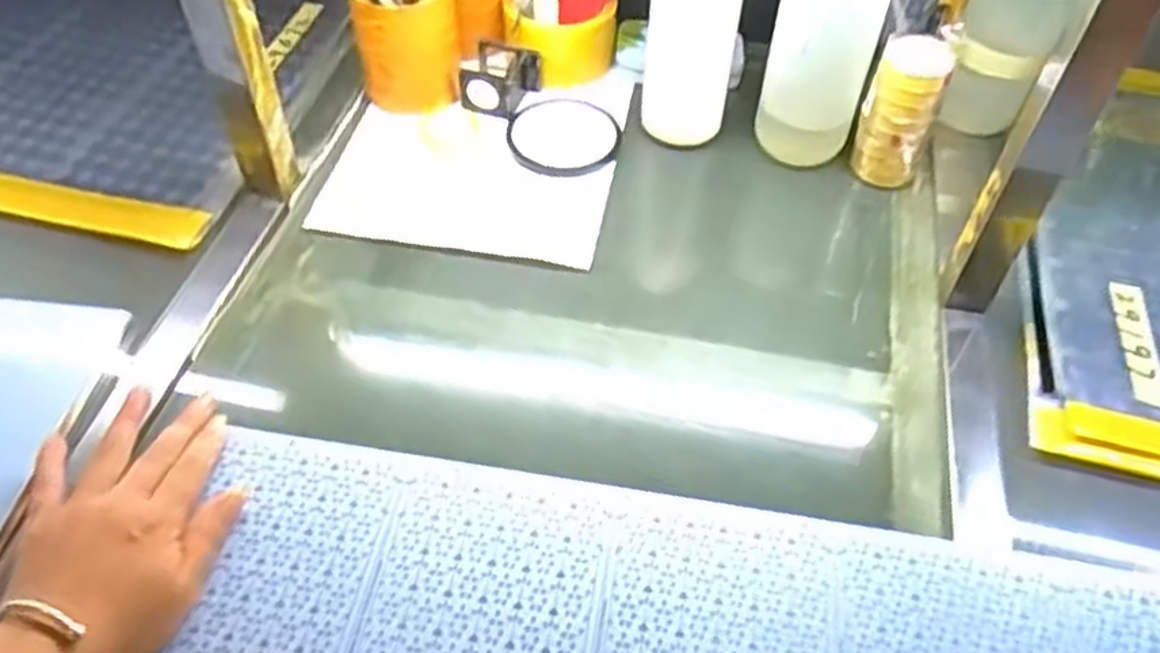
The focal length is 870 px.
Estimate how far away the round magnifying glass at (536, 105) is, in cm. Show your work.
Endpoints: (505, 136), (623, 136)
True size ≈ 9.4 cm
Apparent size = 623 - 505 = 118 px
Depth = focal length · true size / apparent size = 870 · 9.4 / 118 = 69.3 cm
